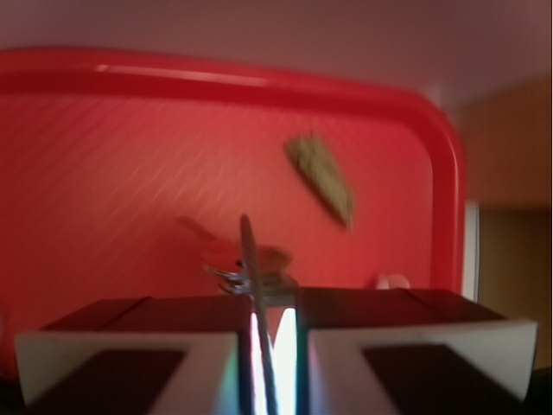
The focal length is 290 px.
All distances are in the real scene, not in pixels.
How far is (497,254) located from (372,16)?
0.207m

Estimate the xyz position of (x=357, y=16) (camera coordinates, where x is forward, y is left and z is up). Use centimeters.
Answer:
(13.1, -4.5, 9.3)

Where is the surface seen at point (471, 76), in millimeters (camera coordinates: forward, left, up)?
(171, -134, 87)

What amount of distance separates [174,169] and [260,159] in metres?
0.054

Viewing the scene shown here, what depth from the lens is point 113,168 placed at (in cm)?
16.1

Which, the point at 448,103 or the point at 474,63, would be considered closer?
the point at 474,63

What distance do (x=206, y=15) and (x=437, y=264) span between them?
22.6cm

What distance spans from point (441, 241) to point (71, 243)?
9.89 inches

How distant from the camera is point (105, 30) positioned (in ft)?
0.445

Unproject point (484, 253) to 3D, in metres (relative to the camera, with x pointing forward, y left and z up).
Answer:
(0.227, -0.186, -0.035)

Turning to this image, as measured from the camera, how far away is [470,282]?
231mm

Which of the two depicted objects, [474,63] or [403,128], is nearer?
[474,63]

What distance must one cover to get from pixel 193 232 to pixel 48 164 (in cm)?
8.9

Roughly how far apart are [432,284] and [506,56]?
16.1cm

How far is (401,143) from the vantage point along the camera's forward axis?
0.213 m

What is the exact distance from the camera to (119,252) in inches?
6.38

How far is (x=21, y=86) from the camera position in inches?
5.64

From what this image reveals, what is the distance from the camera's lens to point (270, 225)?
0.608ft

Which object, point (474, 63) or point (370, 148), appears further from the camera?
point (370, 148)

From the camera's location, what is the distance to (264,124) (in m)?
0.185

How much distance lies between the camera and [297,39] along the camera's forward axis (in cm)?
14.8
